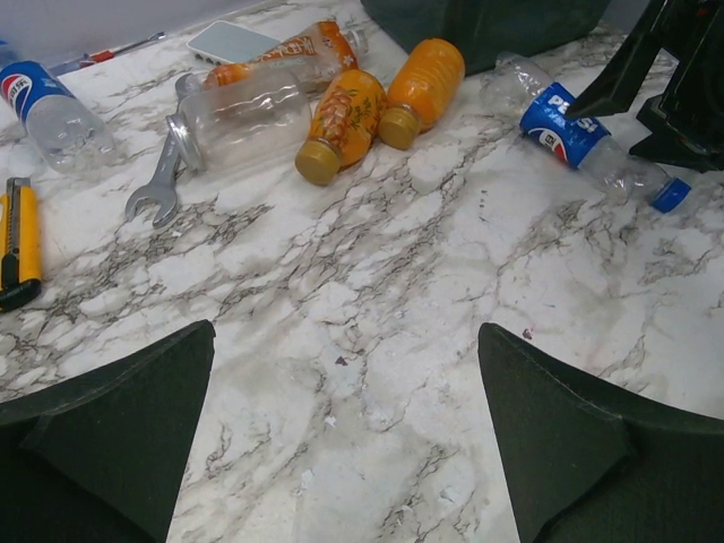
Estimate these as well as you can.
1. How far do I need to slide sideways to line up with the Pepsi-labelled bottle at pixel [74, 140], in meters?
From here, 0.260 meters left.
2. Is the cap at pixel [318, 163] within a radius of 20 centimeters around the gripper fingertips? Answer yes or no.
no
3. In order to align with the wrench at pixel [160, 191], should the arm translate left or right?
Going by the photo, left.
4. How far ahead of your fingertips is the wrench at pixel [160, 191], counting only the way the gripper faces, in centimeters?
Close to 25.3 centimeters.
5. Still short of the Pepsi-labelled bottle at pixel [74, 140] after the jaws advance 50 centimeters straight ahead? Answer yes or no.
no
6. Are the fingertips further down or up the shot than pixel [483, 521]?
The fingertips are further up in the shot.
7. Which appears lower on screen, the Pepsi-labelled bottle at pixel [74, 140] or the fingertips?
The fingertips are lower in the image.
